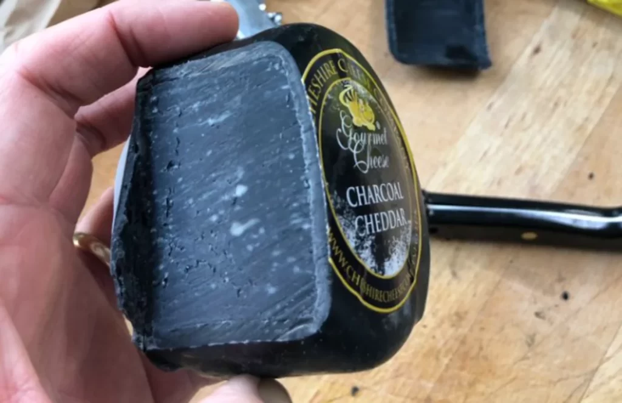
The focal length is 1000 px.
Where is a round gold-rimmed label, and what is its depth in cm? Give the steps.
Position in the image: (365, 181)
Edge pixels: (336, 48), (392, 309)
Size in pixels = sqrt((392 - 336)^2 + (309 - 48)^2) = 267 px
Actual size: about 5.8 cm
Distance from the camera = focal length * actual size / size in pixels = 1000 * 5.8 / 267 = 21.7 cm
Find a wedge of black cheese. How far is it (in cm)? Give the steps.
Position in the image: (268, 211)
Edge pixels: (256, 37), (279, 375)
Size in pixels = sqrt((279 - 256)^2 + (375 - 37)^2) = 339 px
Actual size: about 7.2 cm
Distance from the camera = focal length * actual size / size in pixels = 1000 * 7.2 / 339 = 21.2 cm
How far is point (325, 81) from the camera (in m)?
0.216
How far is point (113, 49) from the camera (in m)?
0.257
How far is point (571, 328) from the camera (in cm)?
31.0
